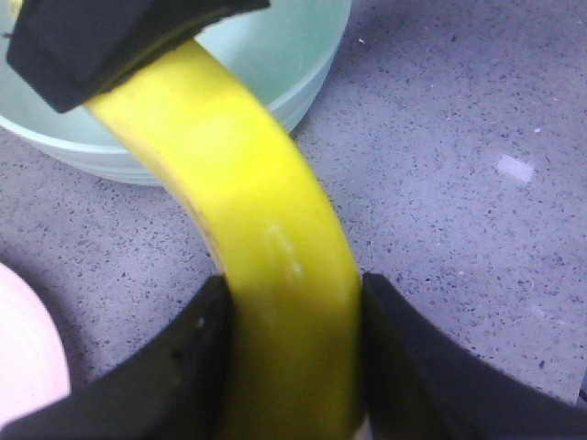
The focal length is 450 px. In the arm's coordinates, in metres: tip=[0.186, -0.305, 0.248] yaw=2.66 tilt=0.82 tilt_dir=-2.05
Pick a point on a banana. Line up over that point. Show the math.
Banana: at (249, 203)
Going straight down, the gripper lands at: (292, 330)
Gap right in the picture ≈ -0.011 m
Gap up in the picture ≈ 0.020 m
Picture right, in the arm's axes = (cos(yaw), sin(yaw)) = (cos(2.66), sin(2.66)) = (-0.886, 0.463)
Picture up, in the arm's axes = (-sin(yaw), cos(yaw)) = (-0.463, -0.886)
Move = gap right × picture right + gap up × picture up = -0.011 × (-0.886, 0.463) + 0.020 × (-0.463, -0.886) = (0.000, -0.023) m
New position = tip + move = (0.186, -0.305) + (0.000, -0.023) = (0.186, -0.328) m
Distance to move = √(0.000² + (-0.023)²) = 0.023 m
Lined up before moving (within 0.02 m)? 0.023 ≥ 0.02, so no
